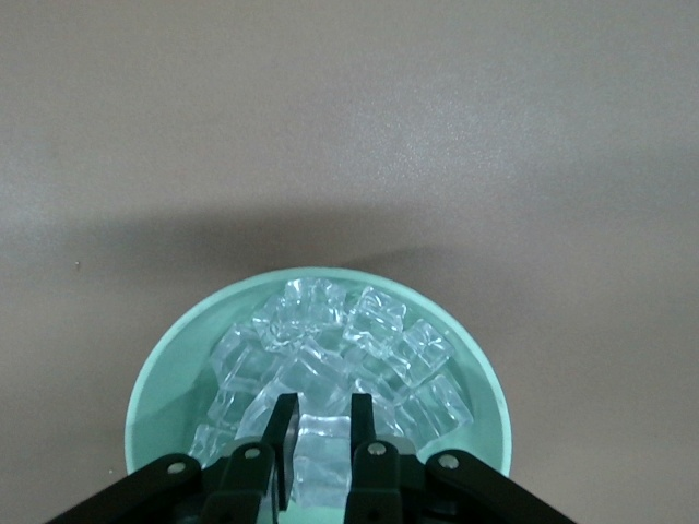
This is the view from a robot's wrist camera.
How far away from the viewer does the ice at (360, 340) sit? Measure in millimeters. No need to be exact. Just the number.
173
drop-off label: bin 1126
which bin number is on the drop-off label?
bin 1126
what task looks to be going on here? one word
picking
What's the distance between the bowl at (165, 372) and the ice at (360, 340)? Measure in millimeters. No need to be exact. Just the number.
75
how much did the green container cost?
can't tell from the photo
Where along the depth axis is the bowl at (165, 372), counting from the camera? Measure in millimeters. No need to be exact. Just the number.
154
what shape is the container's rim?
The rim is round.
